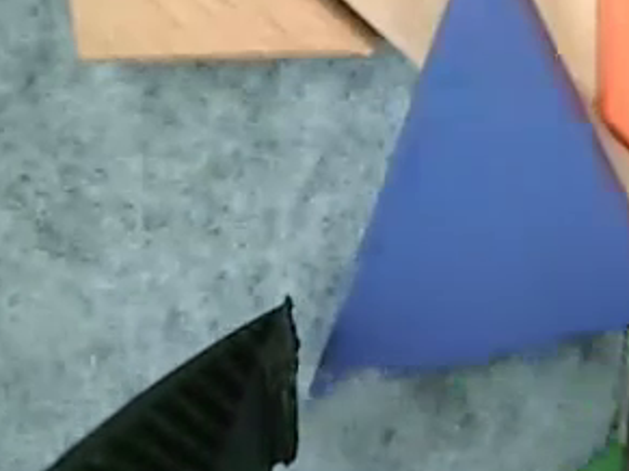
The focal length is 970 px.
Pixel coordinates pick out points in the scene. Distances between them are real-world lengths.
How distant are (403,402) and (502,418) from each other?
0.046ft

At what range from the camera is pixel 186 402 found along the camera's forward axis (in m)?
0.11

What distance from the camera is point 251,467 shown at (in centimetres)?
11.4

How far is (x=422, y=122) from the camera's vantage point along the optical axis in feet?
0.33

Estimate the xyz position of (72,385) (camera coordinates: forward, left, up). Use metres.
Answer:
(0.145, 0.035, -0.022)

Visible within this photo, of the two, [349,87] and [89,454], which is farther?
[349,87]

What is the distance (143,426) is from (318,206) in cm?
3.8

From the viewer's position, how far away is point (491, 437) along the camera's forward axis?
0.455 feet

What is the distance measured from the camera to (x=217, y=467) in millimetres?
102

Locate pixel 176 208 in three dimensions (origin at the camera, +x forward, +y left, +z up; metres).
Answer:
(0.131, 0.018, 0.004)

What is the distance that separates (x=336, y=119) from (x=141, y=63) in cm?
2.5

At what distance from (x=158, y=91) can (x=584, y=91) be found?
2.07 inches

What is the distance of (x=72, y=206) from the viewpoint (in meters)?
0.13

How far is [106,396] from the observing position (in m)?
0.14

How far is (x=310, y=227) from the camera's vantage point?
12.9cm

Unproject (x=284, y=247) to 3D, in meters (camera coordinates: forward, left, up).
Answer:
(0.130, 0.004, -0.002)

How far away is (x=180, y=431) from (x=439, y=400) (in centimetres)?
4.5

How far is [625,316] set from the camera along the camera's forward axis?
110 millimetres

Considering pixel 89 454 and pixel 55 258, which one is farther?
pixel 55 258

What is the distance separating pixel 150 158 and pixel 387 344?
39 mm
